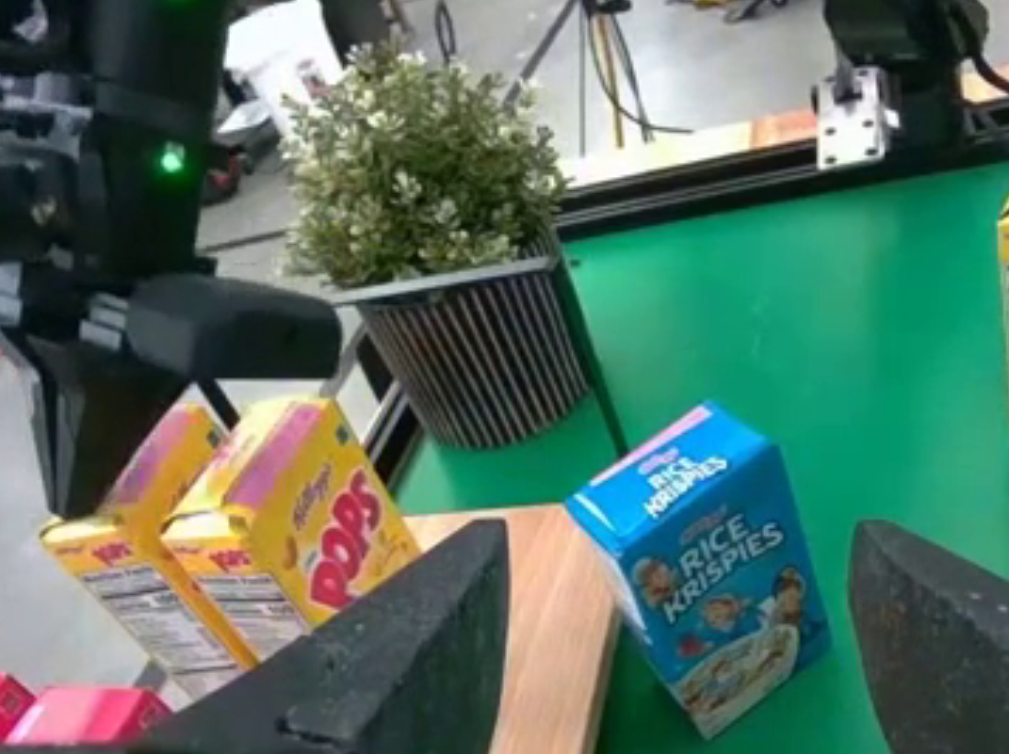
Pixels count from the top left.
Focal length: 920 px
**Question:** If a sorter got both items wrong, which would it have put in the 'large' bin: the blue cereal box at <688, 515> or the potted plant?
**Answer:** the blue cereal box

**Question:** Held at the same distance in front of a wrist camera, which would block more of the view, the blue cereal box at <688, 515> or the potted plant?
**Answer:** the potted plant

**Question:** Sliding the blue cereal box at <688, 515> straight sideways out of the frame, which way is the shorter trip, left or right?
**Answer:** right

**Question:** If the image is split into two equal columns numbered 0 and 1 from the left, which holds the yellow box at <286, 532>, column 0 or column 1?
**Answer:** column 0

